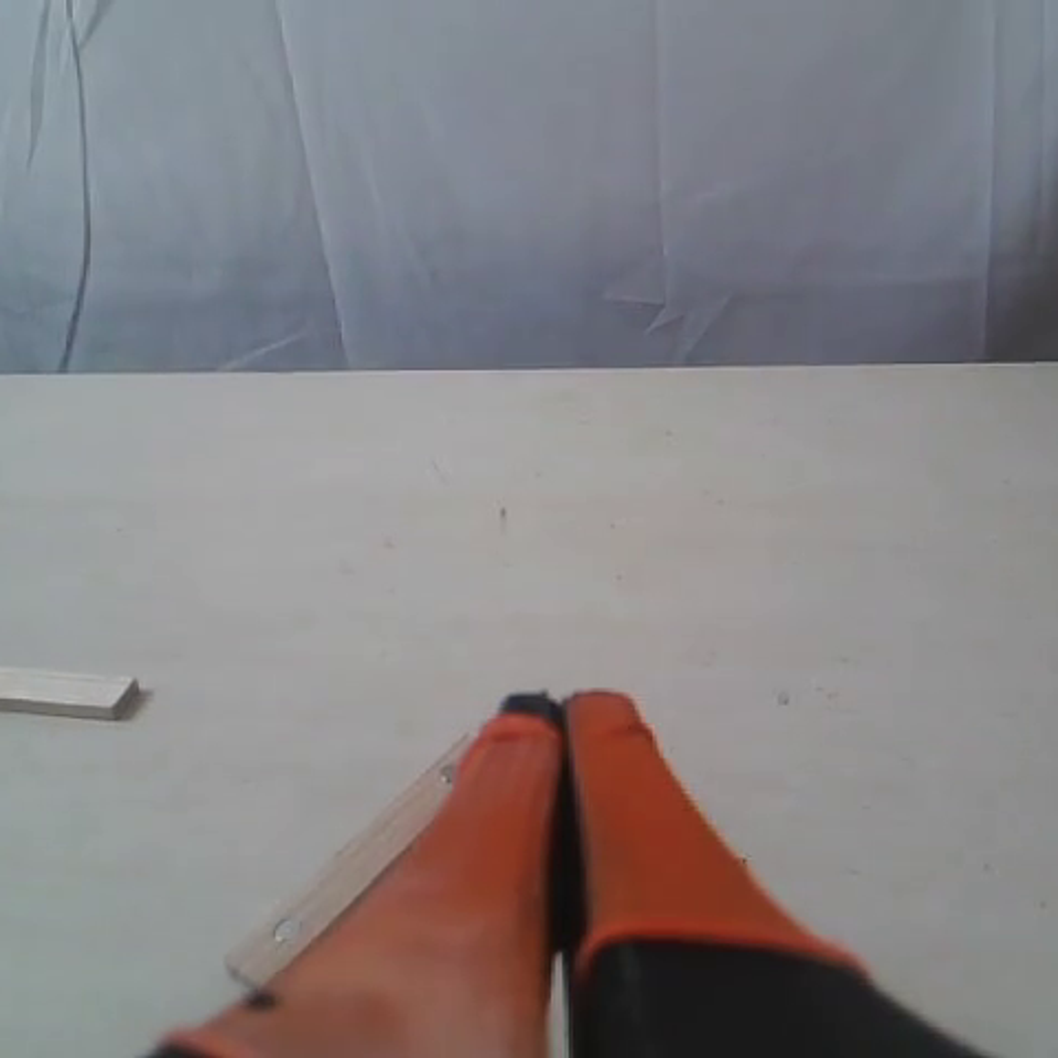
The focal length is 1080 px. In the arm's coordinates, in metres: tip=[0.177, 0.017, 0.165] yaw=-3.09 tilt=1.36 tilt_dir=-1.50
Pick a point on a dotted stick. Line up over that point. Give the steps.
Dotted stick: at (355, 862)
Spot straight below the gripper: below the picture
Error right in the picture: about -0.081 m
Error up in the picture: about 0.152 m
Picture right, in the arm's axes = (cos(yaw), sin(yaw)) = (cos(-3.09), sin(-3.09)) = (-0.999, -0.052)
Picture up, in the arm's axes = (-sin(yaw), cos(yaw)) = (0.052, -0.999)
Move = error right * picture right + error up * picture up = -0.081 * (-0.999, -0.052) + 0.152 * (0.052, -0.999) = (0.089, -0.148) m
New position = tip + move = (0.177, 0.017) + (0.089, -0.148) = (0.266, -0.131) m
Distance to move = sqrt(0.089^2 + (-0.148)^2) = 0.173 m
Already lined up (within 0.02 m)? 0.173 >= 0.02, so no
